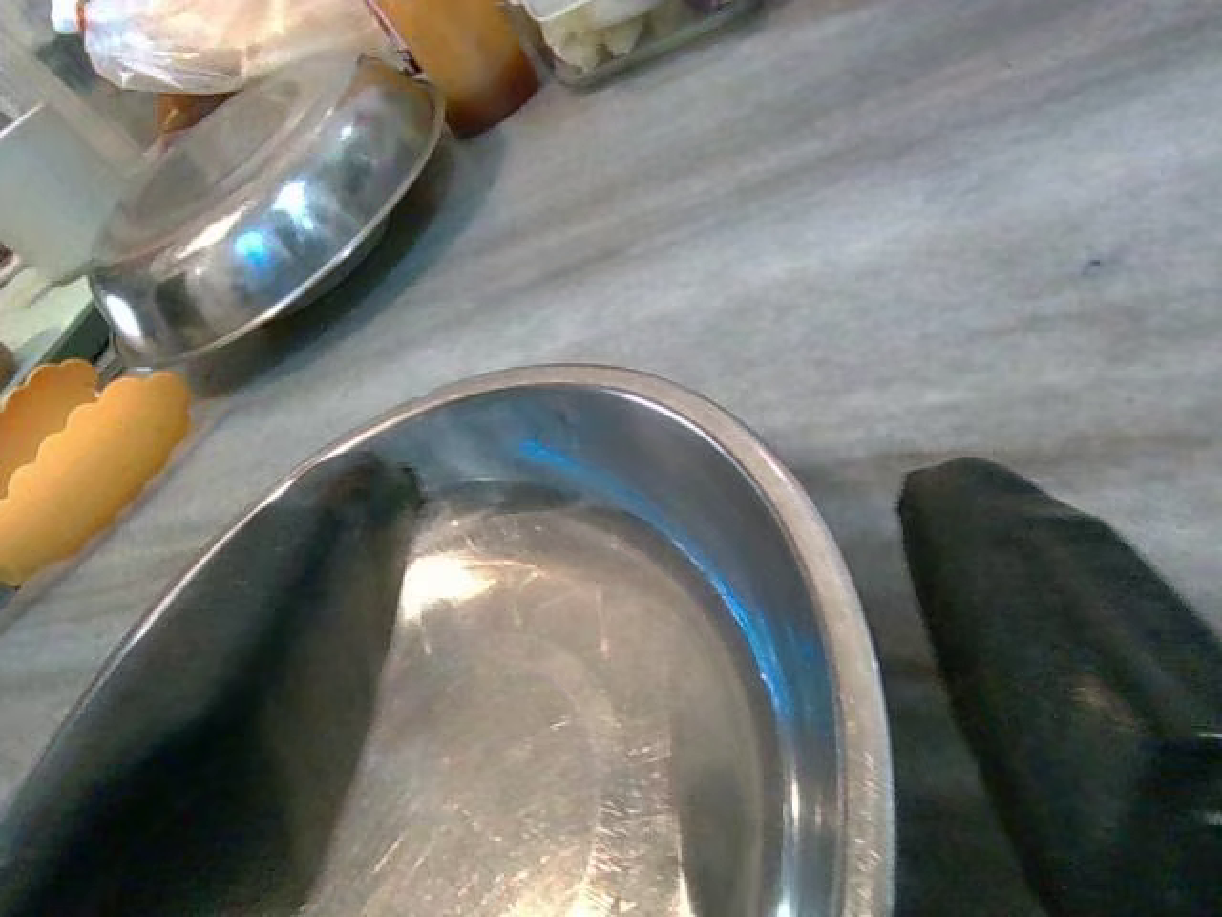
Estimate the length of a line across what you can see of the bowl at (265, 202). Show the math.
Physical size ≈ 14.4 cm
Opposite edges: (104, 315), (430, 88)
Size in pixels = √((430 - 104)² + (315 - 88)²) = 397 px
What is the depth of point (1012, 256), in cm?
13.2
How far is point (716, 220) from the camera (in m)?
0.19
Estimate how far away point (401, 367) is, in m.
0.22
